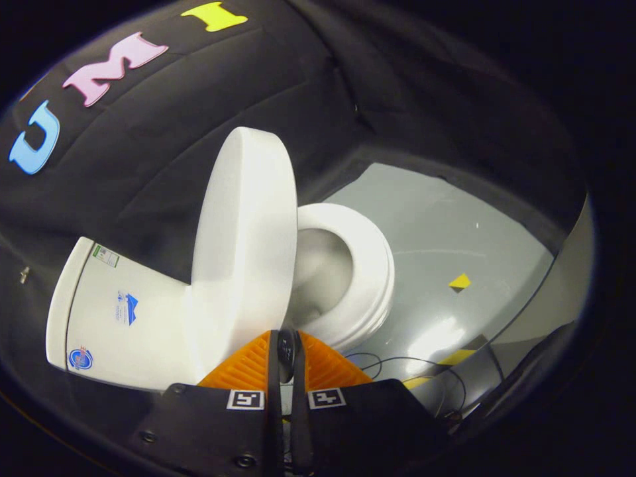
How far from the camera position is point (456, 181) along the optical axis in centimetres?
74.9

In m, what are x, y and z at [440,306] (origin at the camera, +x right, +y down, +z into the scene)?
(0.347, 0.205, 0.505)

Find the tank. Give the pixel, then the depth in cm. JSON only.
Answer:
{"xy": [118, 311], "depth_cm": 24.5}

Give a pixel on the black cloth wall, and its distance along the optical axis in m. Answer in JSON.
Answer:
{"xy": [151, 132], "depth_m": 0.465}

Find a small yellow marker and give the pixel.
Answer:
[459,281]

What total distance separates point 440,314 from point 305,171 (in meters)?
0.798

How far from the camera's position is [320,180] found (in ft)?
3.216

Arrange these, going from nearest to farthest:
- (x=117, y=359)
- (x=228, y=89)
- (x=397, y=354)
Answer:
1. (x=117, y=359)
2. (x=397, y=354)
3. (x=228, y=89)

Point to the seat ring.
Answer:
(363,265)

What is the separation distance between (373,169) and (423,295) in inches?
27.03

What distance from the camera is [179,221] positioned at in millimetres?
742

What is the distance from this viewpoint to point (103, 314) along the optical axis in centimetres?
20.9

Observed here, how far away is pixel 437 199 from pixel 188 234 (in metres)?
1.028

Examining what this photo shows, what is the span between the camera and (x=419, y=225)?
71.1 cm

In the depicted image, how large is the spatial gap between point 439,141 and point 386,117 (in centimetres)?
24.9

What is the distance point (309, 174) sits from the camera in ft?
3.039

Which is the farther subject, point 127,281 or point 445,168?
point 445,168

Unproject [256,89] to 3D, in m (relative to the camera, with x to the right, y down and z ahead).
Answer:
(-0.181, -0.598, 0.554)

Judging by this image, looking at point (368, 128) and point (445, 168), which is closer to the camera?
point (445, 168)

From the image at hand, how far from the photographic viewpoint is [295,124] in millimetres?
730

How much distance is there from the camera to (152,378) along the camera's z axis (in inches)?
7.96

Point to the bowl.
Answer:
(320, 271)
